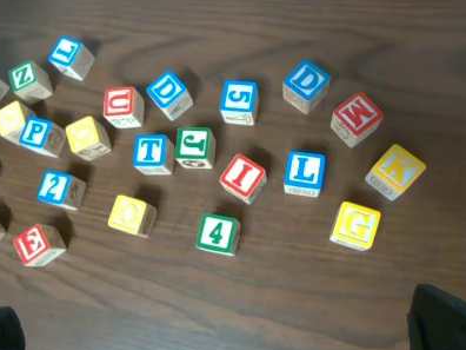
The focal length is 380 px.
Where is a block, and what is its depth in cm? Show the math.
Location: (393, 173)
Edge pixels: (378, 190), (410, 154)
Apparent span = √((410 - 378)² + (190 - 154)²) = 48 px
Real span ≈ 3.7 cm
Distance from the camera = focal length × real span / apparent span = 380 × 3.7 / 48 = 29.3 cm
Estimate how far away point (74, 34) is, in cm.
44.0
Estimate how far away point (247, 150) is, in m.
0.364
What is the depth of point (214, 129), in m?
0.376
